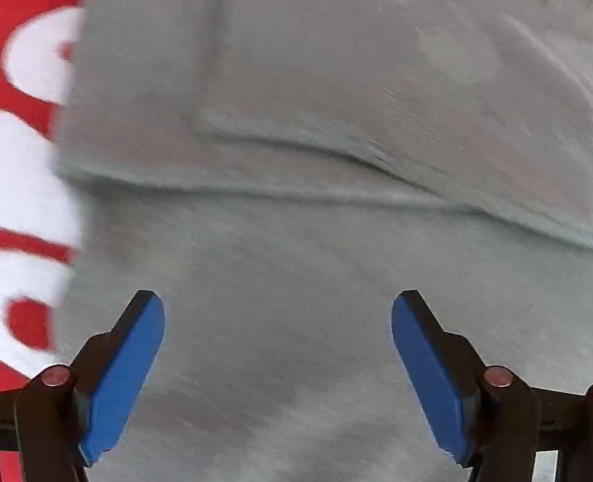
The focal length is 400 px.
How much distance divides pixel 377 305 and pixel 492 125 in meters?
0.106

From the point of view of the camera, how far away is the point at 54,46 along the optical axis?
0.169 metres

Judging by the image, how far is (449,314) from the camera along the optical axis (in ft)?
0.531

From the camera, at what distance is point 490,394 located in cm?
7.1

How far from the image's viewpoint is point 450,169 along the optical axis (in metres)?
0.170

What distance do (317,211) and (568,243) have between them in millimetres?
137

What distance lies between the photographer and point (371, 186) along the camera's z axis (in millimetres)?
164

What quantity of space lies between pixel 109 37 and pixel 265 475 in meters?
0.216

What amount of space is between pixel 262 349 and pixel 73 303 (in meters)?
0.087

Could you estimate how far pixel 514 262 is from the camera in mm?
169

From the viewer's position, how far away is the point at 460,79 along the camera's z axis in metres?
0.176

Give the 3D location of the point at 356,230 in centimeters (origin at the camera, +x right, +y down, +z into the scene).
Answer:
(2.4, -0.4, 16.2)

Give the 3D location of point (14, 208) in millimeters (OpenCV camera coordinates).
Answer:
(-139, -12, 160)

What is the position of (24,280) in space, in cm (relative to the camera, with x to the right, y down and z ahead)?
(-13.0, 2.3, 15.9)

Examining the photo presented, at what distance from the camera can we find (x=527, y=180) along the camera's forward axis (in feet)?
0.574

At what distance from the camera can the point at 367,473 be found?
6.14 inches

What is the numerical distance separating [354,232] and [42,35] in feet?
0.662

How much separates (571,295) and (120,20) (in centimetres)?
26.9
